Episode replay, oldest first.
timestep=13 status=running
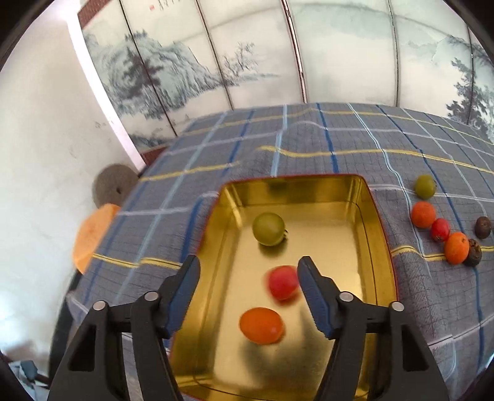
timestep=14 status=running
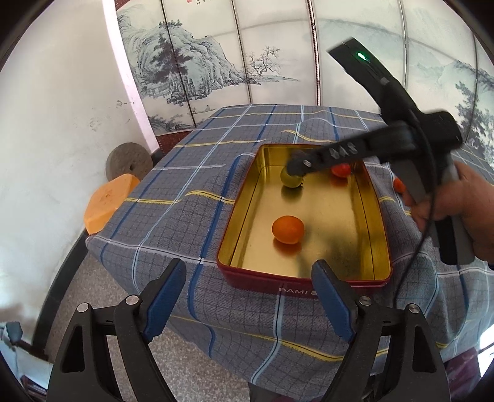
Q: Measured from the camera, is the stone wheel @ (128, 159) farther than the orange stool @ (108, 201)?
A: yes
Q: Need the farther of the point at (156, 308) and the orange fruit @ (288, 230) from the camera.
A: orange fruit @ (288, 230)
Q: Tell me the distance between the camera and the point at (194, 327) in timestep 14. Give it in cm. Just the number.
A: 23.1
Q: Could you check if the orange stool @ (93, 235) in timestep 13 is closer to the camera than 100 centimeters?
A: yes
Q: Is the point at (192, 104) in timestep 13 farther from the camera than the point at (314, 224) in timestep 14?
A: yes
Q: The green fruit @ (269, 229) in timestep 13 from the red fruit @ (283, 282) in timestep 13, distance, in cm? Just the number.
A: 6.0
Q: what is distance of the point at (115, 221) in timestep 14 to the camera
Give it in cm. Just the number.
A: 31.6
